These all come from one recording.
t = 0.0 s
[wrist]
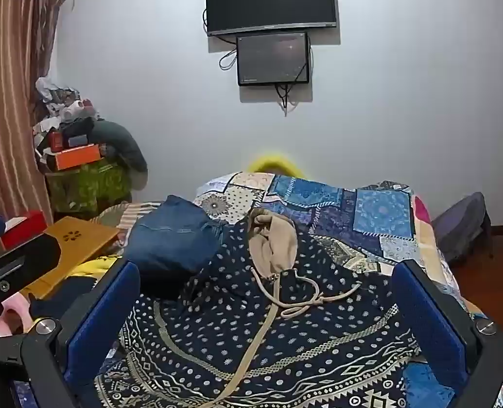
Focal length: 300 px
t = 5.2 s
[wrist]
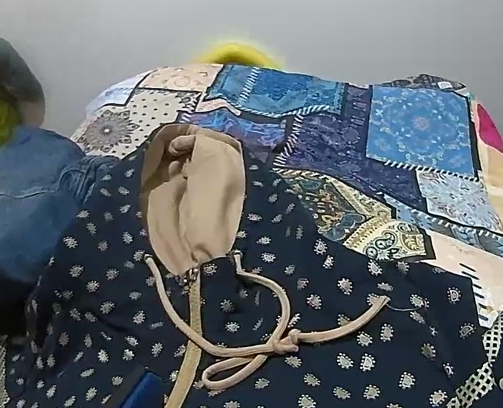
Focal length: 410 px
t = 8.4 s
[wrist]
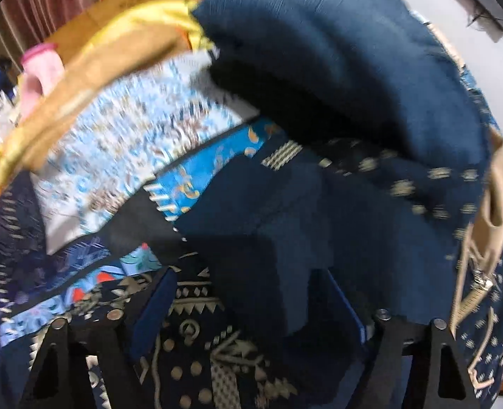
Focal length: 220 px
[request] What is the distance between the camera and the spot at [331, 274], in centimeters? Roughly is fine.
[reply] 9 cm
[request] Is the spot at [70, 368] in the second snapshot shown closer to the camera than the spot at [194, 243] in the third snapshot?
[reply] nope
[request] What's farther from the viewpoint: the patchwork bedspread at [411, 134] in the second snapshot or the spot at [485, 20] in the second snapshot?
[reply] the spot at [485, 20] in the second snapshot
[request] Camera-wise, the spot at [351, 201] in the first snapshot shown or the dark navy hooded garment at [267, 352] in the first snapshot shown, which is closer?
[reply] the dark navy hooded garment at [267, 352] in the first snapshot shown
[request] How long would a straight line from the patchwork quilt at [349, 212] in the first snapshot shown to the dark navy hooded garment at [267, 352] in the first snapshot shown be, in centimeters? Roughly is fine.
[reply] 63 cm
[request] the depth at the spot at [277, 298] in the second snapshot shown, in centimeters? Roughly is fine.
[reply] 31 cm
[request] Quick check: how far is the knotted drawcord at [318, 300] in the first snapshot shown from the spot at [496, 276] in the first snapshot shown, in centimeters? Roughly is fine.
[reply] 148 cm
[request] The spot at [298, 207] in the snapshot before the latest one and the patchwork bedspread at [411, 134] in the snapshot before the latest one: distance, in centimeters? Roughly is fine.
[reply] 41 cm
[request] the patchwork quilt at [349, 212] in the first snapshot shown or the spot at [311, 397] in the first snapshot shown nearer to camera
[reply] the spot at [311, 397] in the first snapshot shown
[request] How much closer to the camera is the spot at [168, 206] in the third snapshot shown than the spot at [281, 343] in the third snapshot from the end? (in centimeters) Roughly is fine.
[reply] 25 cm
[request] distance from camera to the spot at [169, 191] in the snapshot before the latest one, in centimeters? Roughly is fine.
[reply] 44 cm
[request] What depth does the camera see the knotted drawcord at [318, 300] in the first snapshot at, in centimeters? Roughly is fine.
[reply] 47 cm
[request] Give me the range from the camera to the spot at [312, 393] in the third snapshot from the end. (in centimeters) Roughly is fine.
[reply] 27 cm
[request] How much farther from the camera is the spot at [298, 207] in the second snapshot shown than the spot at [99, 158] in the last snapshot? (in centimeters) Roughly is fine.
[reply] 20 cm
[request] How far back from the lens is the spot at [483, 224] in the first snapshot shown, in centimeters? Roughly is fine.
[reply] 135 cm
